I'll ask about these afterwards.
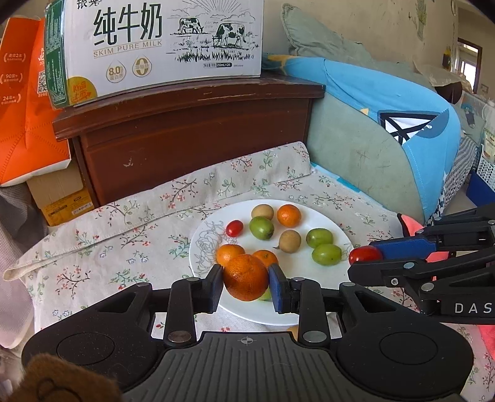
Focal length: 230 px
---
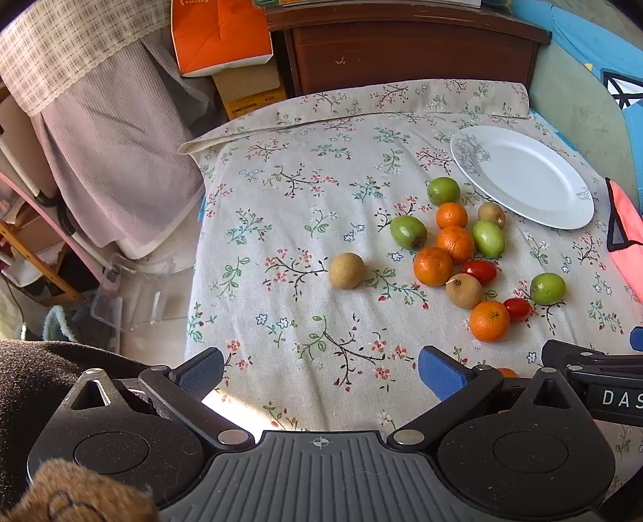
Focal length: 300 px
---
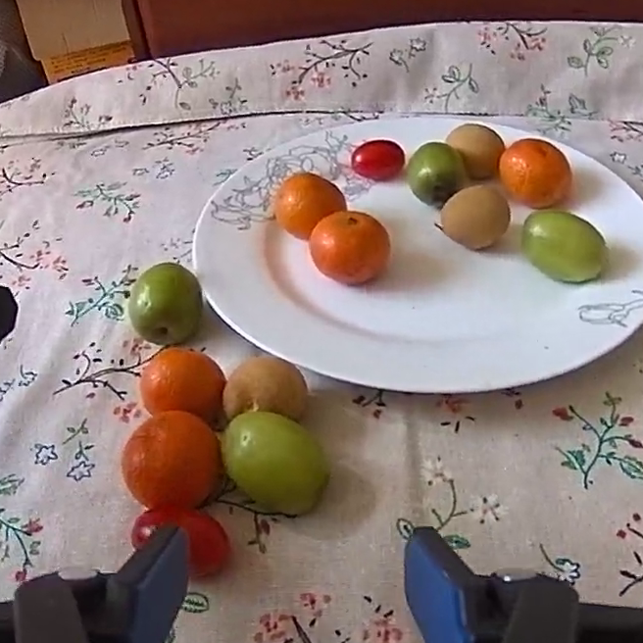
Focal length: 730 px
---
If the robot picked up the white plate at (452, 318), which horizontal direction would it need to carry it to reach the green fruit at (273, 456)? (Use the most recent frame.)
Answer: left
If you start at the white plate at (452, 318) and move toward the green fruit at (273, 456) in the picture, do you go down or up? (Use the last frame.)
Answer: down
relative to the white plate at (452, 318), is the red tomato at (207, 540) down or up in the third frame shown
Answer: down
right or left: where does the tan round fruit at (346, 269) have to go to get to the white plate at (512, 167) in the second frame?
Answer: right
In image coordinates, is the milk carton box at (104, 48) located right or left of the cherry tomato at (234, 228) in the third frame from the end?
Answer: left
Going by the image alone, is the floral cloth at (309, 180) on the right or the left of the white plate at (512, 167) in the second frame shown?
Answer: left
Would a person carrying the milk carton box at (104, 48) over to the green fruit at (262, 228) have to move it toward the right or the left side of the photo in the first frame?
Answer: right
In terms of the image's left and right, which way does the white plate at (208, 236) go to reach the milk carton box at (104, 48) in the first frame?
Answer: left
